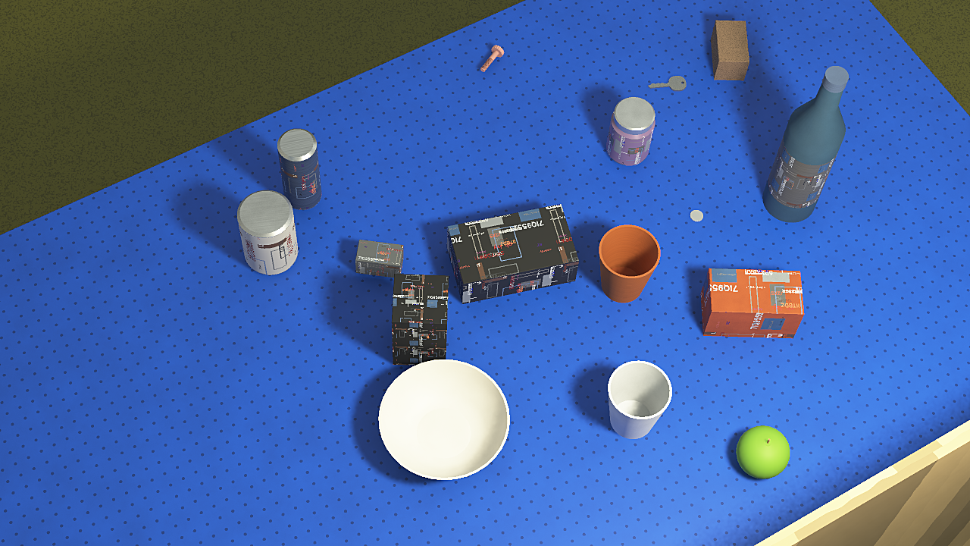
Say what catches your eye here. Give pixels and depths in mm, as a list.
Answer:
- bottle (807, 152): 2112 mm
- box (379, 258): 2171 mm

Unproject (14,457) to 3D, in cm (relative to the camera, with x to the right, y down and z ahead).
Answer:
(-60.5, 23.7, 205.2)

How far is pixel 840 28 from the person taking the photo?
243.7cm

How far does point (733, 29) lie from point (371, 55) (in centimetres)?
102.4

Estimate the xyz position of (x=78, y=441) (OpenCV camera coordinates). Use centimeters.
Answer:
(-52.6, 21.8, 206.6)

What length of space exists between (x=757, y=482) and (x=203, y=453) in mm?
719

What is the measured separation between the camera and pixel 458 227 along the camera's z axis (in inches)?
85.55

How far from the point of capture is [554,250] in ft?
7.089

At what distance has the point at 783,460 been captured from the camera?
2033 millimetres

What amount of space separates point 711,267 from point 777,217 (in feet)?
0.418

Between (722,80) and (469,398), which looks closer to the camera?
(469,398)

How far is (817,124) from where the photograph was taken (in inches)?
81.92

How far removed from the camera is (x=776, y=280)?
7.005 ft

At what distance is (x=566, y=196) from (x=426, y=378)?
36.1cm

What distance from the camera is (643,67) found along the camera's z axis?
2388 mm

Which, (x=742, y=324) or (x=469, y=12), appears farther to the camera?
(x=469, y=12)

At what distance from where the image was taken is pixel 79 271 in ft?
7.175

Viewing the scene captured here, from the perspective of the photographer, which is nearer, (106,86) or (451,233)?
(451,233)
